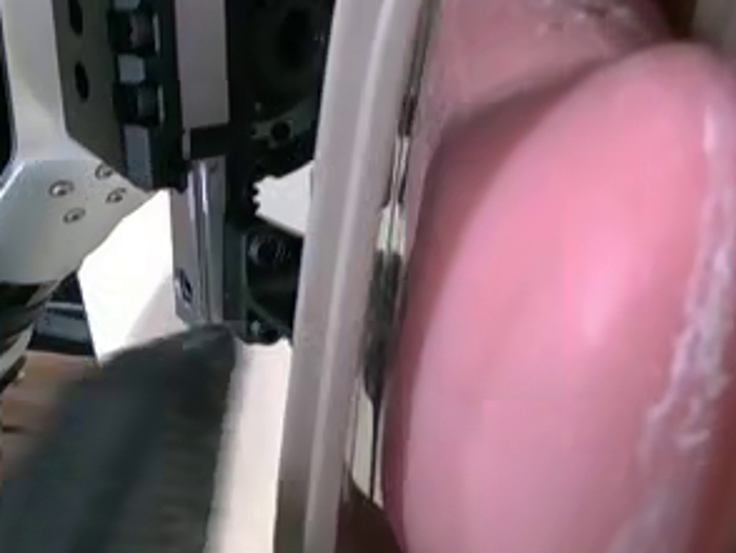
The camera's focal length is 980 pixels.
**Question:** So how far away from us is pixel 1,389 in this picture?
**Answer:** 28.9 cm

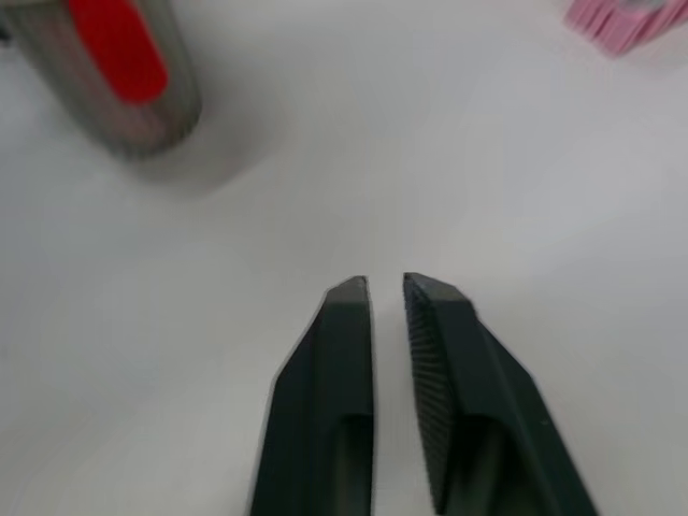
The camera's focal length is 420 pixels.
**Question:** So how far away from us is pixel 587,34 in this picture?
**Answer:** 19.7 cm

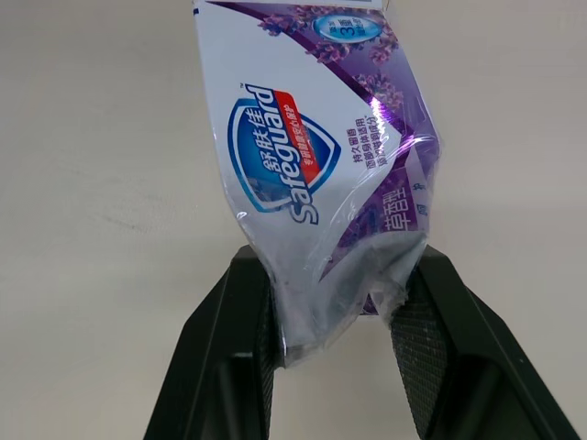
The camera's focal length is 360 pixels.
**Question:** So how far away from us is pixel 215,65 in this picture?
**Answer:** 8.7 cm

